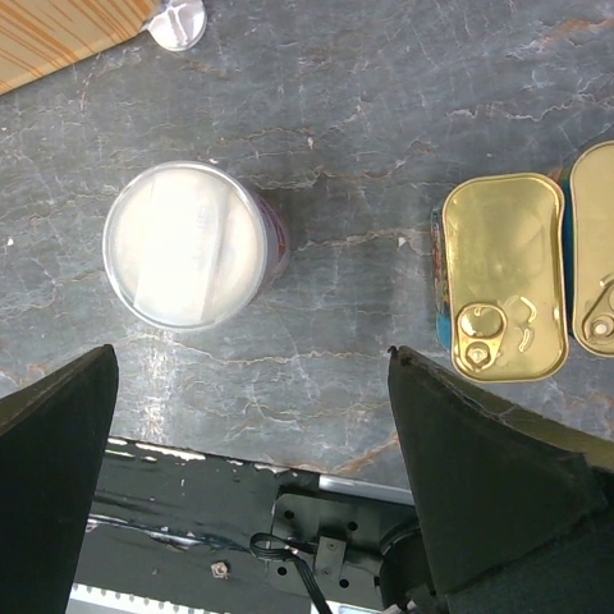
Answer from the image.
Question: Suppose someone at the camera is told the oval gold can @ (500, 220) is rightward of the white-lidded can @ (196, 243). Were they told the truth?
Answer: yes

Question: Would the oval gold can @ (500, 220) be on the right or left hand side of a person looking over the camera's shoulder?
Answer: right

Question: I want a half-size crop that includes the white-lidded can @ (196, 243). Which half do I discard, right or left?
Answer: right

